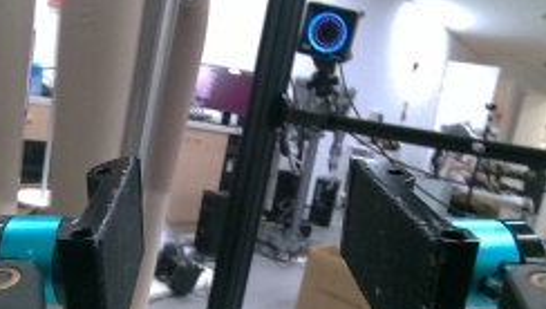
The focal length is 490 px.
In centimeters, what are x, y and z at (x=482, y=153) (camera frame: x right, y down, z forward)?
(42.3, 0.0, 107.3)

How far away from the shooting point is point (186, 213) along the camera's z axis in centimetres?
335.0

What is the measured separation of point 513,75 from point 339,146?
2990 millimetres

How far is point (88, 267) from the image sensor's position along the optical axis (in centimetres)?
7.2

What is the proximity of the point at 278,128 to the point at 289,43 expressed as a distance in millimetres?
235

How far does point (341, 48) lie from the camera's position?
1.183m

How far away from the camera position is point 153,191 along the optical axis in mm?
248

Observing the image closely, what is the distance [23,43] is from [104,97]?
0.142 feet

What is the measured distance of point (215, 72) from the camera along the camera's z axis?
3.685 metres

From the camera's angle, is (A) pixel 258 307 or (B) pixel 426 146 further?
(A) pixel 258 307

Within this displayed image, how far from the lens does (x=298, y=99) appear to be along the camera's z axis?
1365 mm

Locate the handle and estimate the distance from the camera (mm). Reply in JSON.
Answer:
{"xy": [99, 52], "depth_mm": 158}

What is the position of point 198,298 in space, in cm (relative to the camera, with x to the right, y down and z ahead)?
(-37.0, 70.9, 233.1)

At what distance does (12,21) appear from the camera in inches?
6.62

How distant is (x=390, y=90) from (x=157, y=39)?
560.5 cm

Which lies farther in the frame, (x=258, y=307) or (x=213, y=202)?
(x=213, y=202)

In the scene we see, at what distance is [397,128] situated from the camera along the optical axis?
3.886ft

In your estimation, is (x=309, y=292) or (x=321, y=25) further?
(x=309, y=292)
